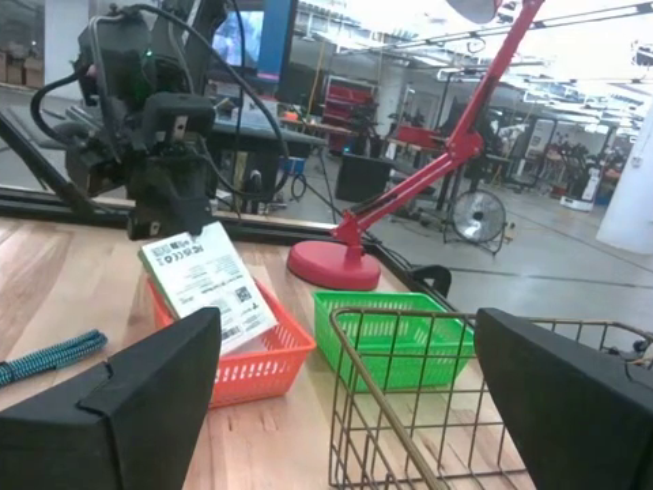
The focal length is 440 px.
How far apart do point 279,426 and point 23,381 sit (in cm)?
20.4

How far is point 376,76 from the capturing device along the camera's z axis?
458.1cm

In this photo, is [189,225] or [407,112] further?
[407,112]

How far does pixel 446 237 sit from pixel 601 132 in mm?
2066

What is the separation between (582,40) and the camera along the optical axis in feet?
14.207

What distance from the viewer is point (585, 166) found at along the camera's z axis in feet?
15.438

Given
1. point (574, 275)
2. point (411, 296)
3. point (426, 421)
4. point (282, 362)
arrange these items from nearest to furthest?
1. point (282, 362)
2. point (426, 421)
3. point (411, 296)
4. point (574, 275)

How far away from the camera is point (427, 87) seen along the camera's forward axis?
4.581 metres

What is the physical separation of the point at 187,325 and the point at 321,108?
4671 mm

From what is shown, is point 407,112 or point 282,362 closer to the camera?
point 282,362

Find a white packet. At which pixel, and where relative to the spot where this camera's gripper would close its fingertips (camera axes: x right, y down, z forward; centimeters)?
(204, 285), offset (-11.5, 1.7, 28.3)

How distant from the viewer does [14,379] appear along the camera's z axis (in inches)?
12.91

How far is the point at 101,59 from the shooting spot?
1.229 ft

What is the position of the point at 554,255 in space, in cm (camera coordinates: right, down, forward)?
(218.2, 9.8, 431.4)

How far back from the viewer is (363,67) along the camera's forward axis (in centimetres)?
455.7

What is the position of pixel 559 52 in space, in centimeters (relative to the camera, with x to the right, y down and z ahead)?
(228.9, -189.3, 442.1)

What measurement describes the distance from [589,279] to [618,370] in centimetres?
434.9

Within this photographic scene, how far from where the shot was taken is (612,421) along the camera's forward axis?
0.220 ft
